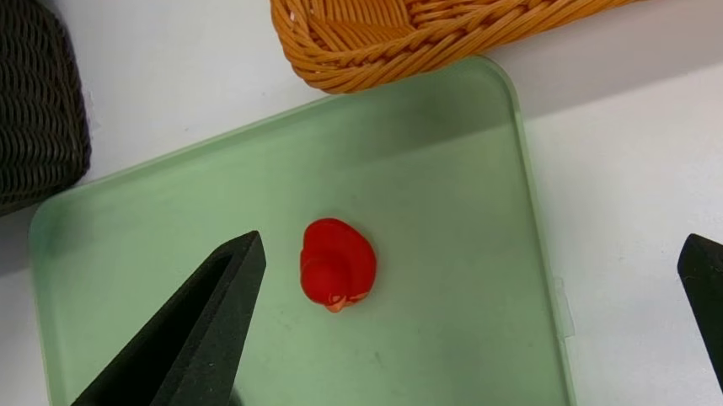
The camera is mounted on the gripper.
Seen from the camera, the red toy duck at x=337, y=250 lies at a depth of 30.4 cm.
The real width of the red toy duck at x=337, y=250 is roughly 4.2 cm.
